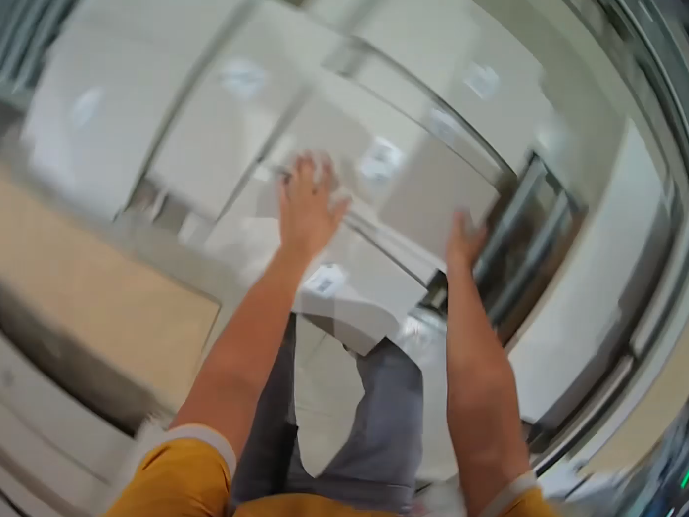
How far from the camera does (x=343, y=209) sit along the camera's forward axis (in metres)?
0.537

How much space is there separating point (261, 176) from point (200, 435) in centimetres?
45.4

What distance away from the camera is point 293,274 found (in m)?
0.466

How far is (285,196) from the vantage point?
20.92 inches

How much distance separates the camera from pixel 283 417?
1.535 ft

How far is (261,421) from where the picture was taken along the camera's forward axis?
0.425 m

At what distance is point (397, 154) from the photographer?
56.0 cm

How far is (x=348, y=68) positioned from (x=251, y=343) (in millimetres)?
513

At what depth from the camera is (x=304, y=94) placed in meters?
0.508

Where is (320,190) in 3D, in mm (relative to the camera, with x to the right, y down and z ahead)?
(-41, -120, 527)

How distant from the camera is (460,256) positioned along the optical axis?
1.709ft

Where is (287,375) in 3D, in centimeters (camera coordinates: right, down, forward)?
(-10.5, 22.4, 54.3)

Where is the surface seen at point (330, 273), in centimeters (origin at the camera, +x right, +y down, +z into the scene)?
(-2.9, 3.1, 63.2)

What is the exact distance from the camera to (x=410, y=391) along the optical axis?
0.583m
